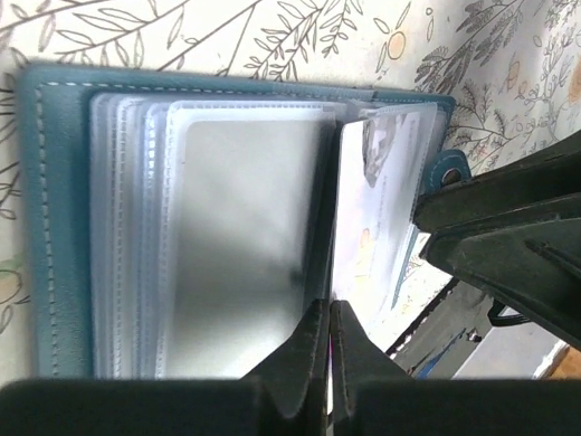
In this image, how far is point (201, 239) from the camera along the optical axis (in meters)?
0.124

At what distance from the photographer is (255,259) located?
0.141 meters

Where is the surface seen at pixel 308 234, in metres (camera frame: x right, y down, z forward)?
(0.006, 0.005, 0.155)

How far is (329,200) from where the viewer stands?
15.0 cm

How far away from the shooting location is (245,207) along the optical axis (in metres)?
0.131

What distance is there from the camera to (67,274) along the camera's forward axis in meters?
0.110

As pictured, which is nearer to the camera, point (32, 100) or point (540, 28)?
point (32, 100)

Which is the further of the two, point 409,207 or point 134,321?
point 409,207

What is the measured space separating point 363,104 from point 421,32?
0.038m

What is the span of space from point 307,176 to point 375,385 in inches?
4.38

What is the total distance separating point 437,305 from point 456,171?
4.44 inches

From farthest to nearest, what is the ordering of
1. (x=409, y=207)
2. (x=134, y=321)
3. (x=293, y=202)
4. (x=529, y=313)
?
1. (x=409, y=207)
2. (x=529, y=313)
3. (x=293, y=202)
4. (x=134, y=321)

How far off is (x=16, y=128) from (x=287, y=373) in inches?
2.71

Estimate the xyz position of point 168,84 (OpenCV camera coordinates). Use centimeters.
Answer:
(-2.7, -3.0, 11.3)

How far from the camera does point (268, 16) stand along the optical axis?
12.3 cm

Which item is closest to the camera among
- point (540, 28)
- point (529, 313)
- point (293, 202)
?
point (293, 202)

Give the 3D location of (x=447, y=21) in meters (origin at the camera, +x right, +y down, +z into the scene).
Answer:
(0.058, -0.072, 0.174)

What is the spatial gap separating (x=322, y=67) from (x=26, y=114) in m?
0.079

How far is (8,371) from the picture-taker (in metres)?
0.116

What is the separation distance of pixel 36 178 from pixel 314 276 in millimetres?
90

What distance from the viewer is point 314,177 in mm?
145

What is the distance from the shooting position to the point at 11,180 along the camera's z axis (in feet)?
0.329

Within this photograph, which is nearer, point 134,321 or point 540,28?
point 134,321
